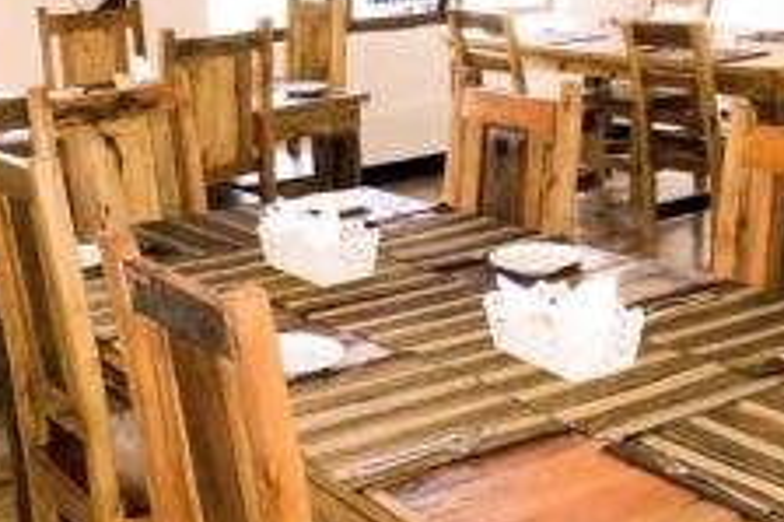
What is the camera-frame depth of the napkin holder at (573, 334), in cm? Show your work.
Edge pixels: (486, 324), (645, 324)
True size across the line of sight ~ 23.1 cm
Size in pixels = 645 - 486 = 159 px
Focal length ~ 1460 px
Distance from the camera = focal length * true size / size in pixels = 1460 * 23.1 / 159 = 212.1 cm
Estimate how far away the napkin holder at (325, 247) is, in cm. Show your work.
Edge pixels: (257, 239), (380, 239)
True size across the line of sight ~ 22.2 cm
Size in pixels = 380 - 257 = 123 px
Distance from the camera = focal length * true size / size in pixels = 1460 * 22.2 / 123 = 263.5 cm
